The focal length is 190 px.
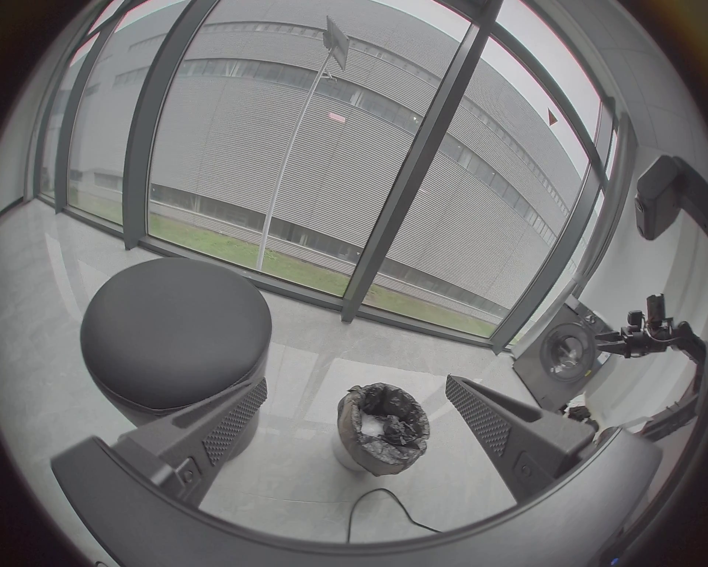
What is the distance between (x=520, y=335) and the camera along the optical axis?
4.860ft

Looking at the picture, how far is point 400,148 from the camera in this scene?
78.3cm

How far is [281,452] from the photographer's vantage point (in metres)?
0.418

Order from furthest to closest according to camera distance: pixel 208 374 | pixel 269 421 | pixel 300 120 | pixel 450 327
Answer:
pixel 450 327 → pixel 300 120 → pixel 269 421 → pixel 208 374

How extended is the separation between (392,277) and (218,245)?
3.413 feet

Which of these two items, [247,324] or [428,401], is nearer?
[247,324]

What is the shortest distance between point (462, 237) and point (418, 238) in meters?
0.292

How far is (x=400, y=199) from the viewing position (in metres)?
0.799

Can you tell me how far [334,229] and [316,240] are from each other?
10.9cm

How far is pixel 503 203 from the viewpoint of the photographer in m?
0.931

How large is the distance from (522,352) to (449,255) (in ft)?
4.302

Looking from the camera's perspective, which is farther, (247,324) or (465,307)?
(465,307)

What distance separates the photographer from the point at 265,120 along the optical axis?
65.1cm

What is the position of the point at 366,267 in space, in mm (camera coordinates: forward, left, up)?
(956, -51, 84)

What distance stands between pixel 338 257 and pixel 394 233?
0.343m

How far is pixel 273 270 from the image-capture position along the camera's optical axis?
1.058 m

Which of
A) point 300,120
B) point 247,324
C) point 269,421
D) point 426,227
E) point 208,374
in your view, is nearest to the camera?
point 208,374

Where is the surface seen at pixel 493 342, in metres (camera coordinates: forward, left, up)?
(1.488, -1.261, -0.531)

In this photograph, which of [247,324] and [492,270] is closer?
[247,324]

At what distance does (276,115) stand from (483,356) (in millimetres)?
1996

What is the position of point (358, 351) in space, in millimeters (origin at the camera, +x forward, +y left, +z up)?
(908, -14, -328)

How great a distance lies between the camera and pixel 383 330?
1.125 m

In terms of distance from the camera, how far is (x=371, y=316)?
115.5 centimetres
